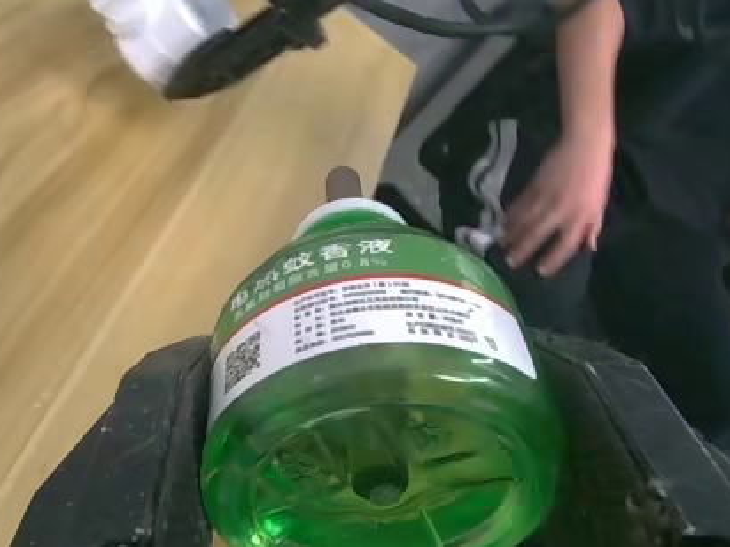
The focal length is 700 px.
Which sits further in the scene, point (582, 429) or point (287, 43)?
point (287, 43)

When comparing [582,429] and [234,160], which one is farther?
[234,160]

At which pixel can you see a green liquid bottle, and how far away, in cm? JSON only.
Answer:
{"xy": [371, 415], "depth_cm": 7.1}

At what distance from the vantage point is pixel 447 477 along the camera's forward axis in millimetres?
81

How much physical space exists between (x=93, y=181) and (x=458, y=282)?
28.9cm

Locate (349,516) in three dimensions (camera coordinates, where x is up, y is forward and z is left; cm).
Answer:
(-3.0, 8.5, 0.2)

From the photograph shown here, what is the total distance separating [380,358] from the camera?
7.0cm

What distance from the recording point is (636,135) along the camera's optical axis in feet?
3.16

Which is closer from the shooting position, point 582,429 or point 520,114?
point 582,429

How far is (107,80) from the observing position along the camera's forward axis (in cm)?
37.1

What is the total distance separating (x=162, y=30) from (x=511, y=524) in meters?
0.30

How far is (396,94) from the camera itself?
571 millimetres

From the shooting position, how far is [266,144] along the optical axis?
42.1 cm

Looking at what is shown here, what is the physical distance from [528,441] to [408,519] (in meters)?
0.02

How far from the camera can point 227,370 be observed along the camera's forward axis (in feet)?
0.26

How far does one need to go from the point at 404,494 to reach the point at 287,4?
263 millimetres

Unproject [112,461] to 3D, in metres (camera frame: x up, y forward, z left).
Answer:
(-0.018, 0.065, 0.024)

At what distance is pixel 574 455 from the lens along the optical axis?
0.08 meters
